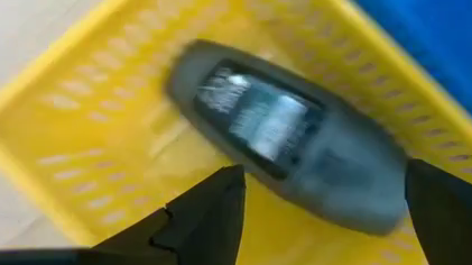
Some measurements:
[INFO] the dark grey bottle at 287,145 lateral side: left
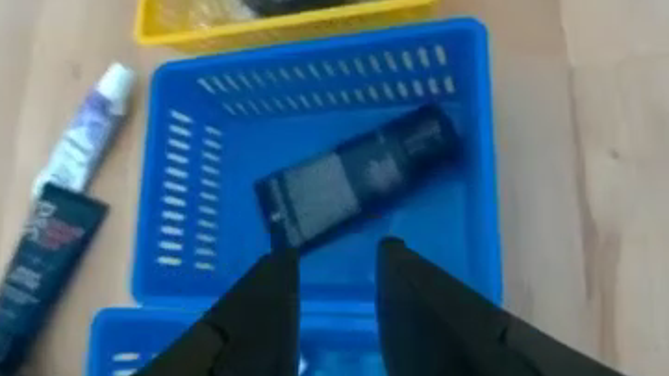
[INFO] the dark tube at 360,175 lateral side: right
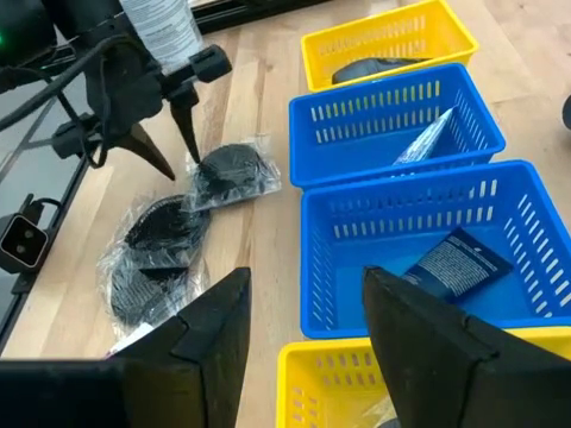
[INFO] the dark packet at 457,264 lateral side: right
